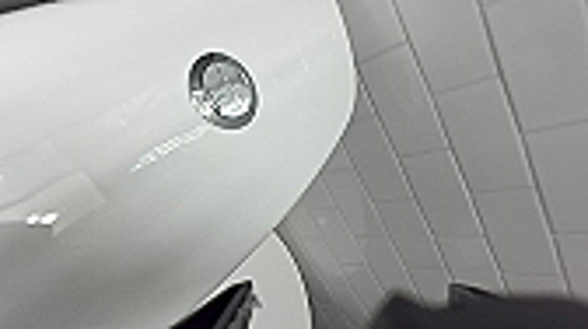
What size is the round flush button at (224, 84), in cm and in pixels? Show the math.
Physical size ≈ 5.7 cm
Edge pixels: (224, 54), (224, 127)
Size in the image = 127 − 54 = 73 px
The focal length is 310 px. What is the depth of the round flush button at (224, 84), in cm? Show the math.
Distance from the camera = focal length × physical size ÷ size in the image = 310 × 5.7 ÷ 73 = 24.2 cm
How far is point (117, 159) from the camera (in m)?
0.180
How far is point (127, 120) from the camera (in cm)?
18.5
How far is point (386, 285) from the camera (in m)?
0.653
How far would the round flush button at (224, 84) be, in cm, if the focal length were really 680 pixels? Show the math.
Distance from the camera = focal length × physical size ÷ size in the image = 680 × 5.7 ÷ 73 = 53.1 cm
